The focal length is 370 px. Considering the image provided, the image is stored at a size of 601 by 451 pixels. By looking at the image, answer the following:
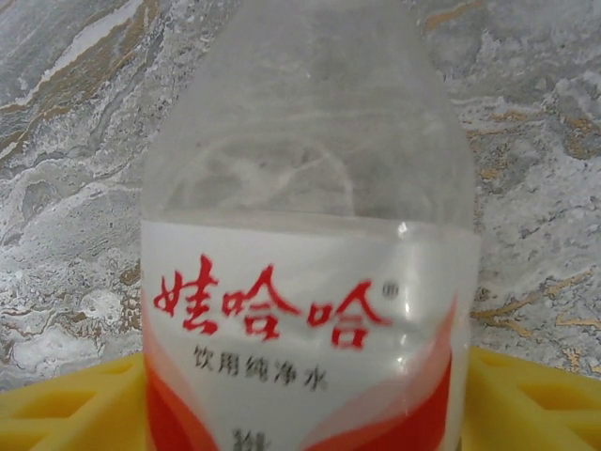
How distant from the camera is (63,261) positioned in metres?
0.13

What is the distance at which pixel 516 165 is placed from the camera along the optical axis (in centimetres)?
9.8

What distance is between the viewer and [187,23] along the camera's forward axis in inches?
4.59

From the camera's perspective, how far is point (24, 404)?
6.6 cm

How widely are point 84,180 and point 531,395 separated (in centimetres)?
14.4

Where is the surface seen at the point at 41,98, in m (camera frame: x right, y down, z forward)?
(-0.094, -0.046, 0.131)

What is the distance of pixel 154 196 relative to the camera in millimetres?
123

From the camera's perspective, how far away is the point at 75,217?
132 mm

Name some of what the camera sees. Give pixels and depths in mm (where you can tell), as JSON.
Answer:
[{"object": "desk", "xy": [75, 187], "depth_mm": 131}, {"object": "clear bottle", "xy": [305, 187]}]

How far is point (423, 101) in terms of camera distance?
10.3 centimetres

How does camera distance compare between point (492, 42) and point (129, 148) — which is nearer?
point (492, 42)

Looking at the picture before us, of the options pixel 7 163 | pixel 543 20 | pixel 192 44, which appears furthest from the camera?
pixel 7 163

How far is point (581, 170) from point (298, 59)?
8.3 centimetres

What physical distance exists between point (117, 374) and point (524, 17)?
131mm

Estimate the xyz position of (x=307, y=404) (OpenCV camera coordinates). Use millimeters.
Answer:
(1, 26, 54)

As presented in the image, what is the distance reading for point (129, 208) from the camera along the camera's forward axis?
126mm

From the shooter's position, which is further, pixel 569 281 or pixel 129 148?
pixel 129 148

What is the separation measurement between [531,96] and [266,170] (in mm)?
76
